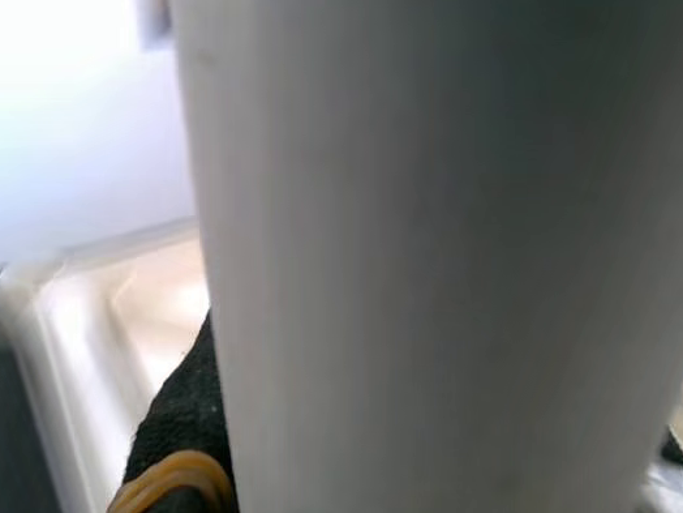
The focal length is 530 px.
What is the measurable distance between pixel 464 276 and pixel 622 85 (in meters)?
0.020

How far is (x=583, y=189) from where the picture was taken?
0.150 feet

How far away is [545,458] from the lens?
60 millimetres

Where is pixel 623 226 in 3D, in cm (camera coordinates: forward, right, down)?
(4.8, 2.5, -0.3)

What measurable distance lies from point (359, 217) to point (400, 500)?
35 mm

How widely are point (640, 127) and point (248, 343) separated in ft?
0.145

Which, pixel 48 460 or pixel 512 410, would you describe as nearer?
pixel 512 410

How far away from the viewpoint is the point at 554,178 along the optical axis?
45mm

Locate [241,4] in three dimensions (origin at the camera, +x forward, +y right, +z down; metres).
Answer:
(0.046, -0.009, -0.022)

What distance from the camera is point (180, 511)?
0.062 m

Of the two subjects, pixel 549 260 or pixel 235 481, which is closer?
pixel 549 260

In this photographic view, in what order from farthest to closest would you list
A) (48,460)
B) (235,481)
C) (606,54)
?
(48,460), (235,481), (606,54)

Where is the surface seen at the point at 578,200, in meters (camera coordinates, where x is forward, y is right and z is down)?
(0.046, 0.020, -0.005)

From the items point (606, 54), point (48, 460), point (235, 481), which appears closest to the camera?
point (606, 54)

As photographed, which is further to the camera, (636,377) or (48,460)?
(48,460)

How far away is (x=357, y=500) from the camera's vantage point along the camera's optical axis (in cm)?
6.3

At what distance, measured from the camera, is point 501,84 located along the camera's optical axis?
4.2 centimetres

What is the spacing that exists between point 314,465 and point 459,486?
0.65 inches

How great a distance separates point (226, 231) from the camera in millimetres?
57

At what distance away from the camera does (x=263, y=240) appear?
0.054 meters

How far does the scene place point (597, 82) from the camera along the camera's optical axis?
4.3 centimetres
